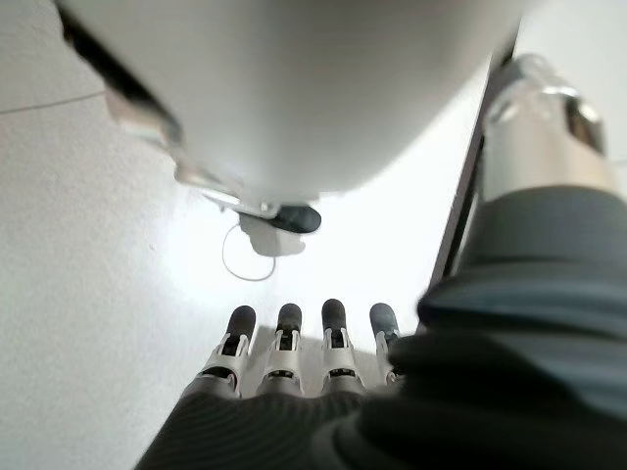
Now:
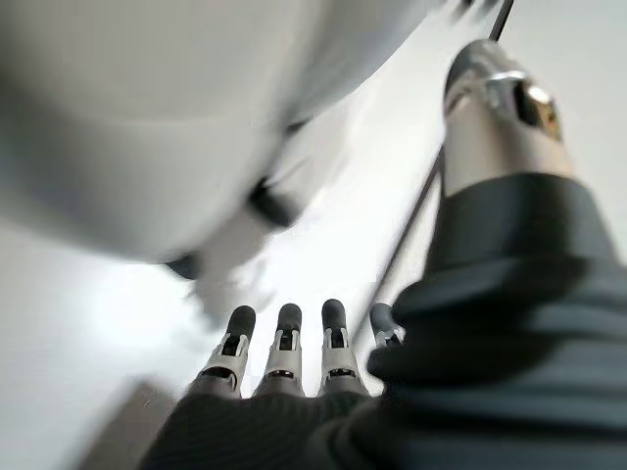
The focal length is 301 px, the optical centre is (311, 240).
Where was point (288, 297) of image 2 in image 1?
[380, 234]
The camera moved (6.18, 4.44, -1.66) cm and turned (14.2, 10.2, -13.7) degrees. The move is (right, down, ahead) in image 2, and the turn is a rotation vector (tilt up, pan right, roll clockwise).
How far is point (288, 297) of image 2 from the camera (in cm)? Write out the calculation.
Same point in image 1: (380, 234)
Lens distortion: small
Corrected for the turn = (380, 234) rotated by (-14.2, -10.2, 13.7) degrees = (317, 319)
Shift in x = 317 - 288 = 29 px
Pixels from centre = 317 - 311 = 6 px
Depth = (focal length * move right - pixels from centre * move ahead) / shift = (301 * 6.18 - 6 * (-1.66)) / 29 = (1860.18 - (-9.96)) / 29 = 1870.14 / 29 = 64.5 cm
